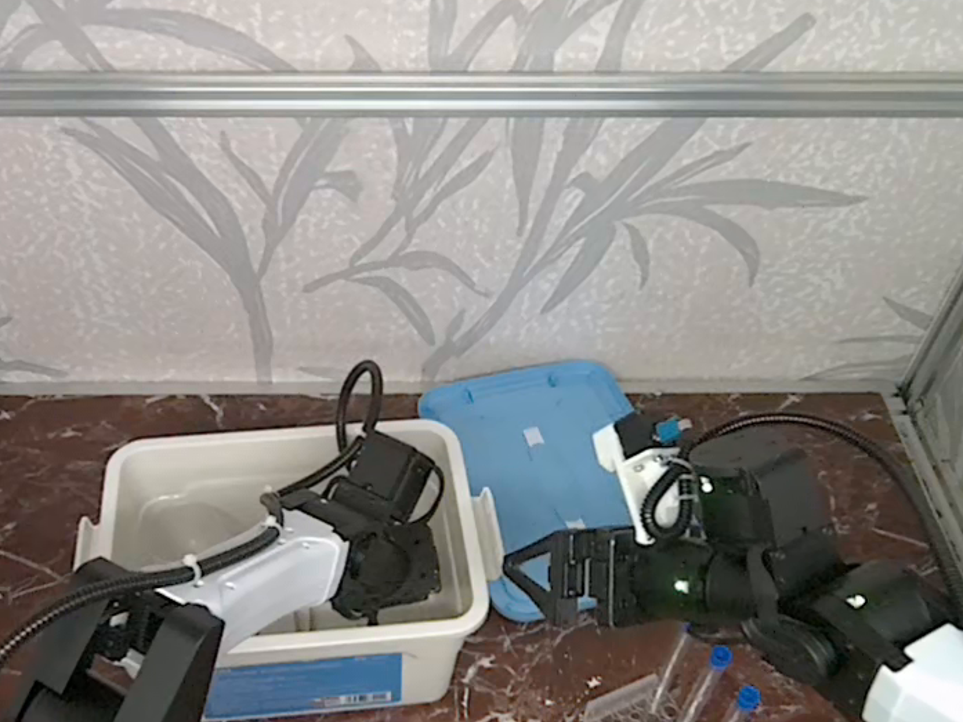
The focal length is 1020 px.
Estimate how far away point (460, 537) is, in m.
0.890
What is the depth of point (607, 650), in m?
1.010
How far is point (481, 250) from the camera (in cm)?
113.7
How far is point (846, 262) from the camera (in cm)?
115.2
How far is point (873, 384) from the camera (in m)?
1.279
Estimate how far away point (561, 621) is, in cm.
69.5
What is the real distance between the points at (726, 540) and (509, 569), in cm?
18.9
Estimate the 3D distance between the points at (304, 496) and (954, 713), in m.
0.450
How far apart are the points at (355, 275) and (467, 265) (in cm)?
12.8
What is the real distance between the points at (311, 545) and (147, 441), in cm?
31.6
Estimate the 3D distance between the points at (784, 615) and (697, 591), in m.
0.080
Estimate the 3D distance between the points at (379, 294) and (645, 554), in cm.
58.4
